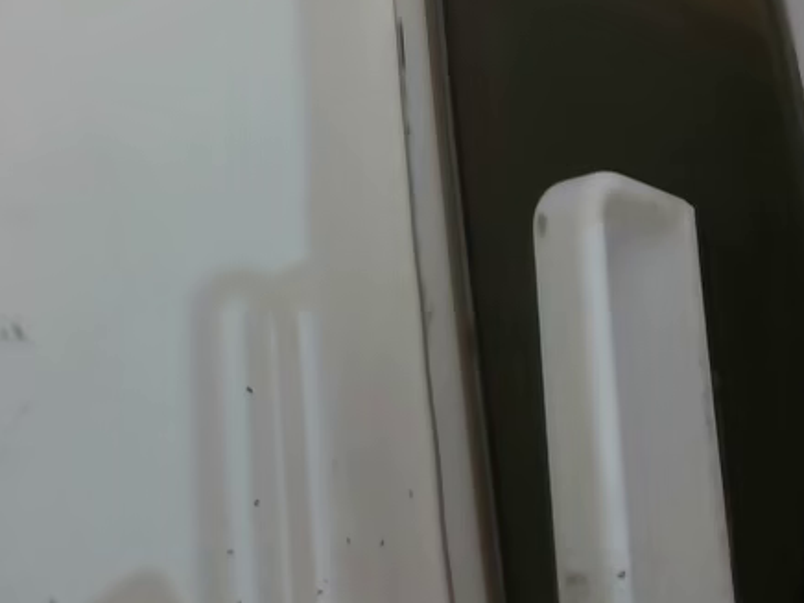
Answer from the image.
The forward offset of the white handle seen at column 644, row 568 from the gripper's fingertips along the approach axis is 0.031 m.
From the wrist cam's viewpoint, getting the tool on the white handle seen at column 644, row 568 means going down.
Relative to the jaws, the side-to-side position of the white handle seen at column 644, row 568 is 0.042 m to the right.
